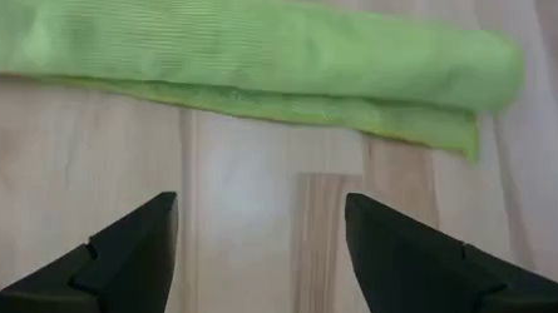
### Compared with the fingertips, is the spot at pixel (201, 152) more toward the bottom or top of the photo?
top

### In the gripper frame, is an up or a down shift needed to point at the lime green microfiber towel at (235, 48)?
up

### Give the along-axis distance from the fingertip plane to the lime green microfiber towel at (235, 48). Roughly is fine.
11 centimetres

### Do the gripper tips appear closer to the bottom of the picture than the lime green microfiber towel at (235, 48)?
yes

